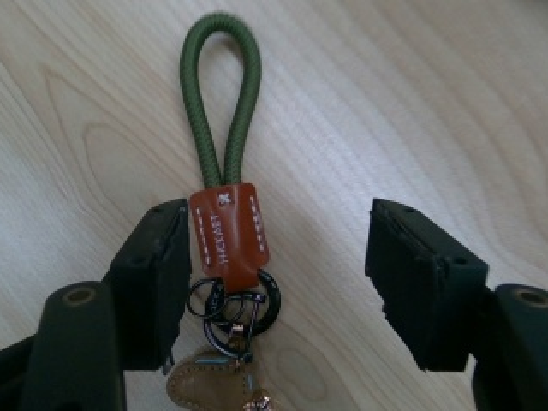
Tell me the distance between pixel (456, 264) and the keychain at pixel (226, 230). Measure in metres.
0.082 meters
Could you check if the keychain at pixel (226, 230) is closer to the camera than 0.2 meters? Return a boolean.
true
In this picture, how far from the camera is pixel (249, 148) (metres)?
0.150 meters
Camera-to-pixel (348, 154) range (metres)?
0.152 meters
